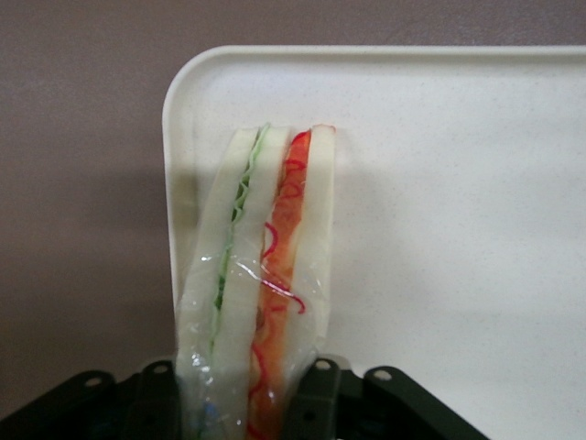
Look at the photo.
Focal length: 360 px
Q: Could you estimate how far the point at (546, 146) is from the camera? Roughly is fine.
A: 16 centimeters
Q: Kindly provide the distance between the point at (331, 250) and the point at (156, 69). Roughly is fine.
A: 13 centimeters
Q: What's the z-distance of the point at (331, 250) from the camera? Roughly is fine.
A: 19 centimeters
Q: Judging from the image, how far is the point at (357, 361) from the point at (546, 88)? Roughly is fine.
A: 16 centimeters
